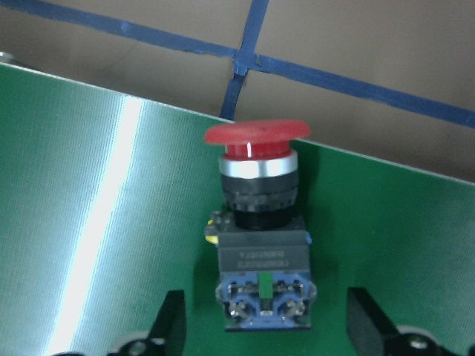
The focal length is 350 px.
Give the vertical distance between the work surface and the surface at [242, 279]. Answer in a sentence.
The surface at [242, 279] is 0.018 m above the work surface.

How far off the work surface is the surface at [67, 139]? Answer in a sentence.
The surface at [67, 139] is 0.000 m above the work surface.

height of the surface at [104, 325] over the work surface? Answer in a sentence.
Measured up from the work surface, the surface at [104, 325] is at 0.000 m.

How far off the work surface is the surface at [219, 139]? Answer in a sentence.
Relative to the work surface, the height of the surface at [219, 139] is 0.018 m.

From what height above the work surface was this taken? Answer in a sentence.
The lens's height over the work surface is 0.152 m.

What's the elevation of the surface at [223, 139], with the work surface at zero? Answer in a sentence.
Relative to the work surface, the height of the surface at [223, 139] is 0.019 m.

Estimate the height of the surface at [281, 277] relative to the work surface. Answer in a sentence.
The surface at [281, 277] is 0.019 m above the work surface.

